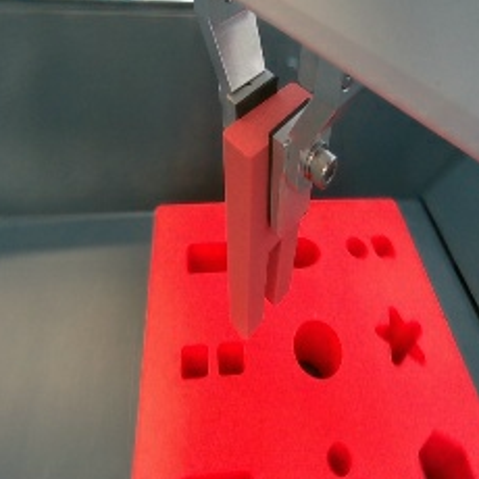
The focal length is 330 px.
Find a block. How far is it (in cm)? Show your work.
Location: (353, 400)
Edge pixels: (142, 363), (463, 363)
Size in pixels = 463 - 142 = 321 px
Real size: about 22.8 cm
Distance from the camera = focal length * real size / size in pixels = 330 * 22.8 / 321 = 23.4 cm
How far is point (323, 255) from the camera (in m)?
0.28
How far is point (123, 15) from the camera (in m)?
0.27
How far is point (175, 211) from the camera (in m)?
0.29
